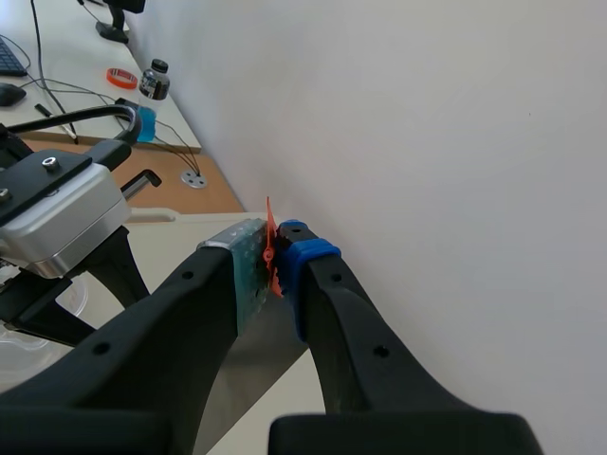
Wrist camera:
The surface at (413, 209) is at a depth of 68.0 cm.
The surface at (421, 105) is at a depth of 65.3 cm.
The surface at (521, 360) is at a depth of 56.8 cm.
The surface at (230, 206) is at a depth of 101.7 cm.
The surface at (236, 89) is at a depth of 103.5 cm.
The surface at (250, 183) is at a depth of 102.1 cm.
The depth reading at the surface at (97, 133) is 95.4 cm.
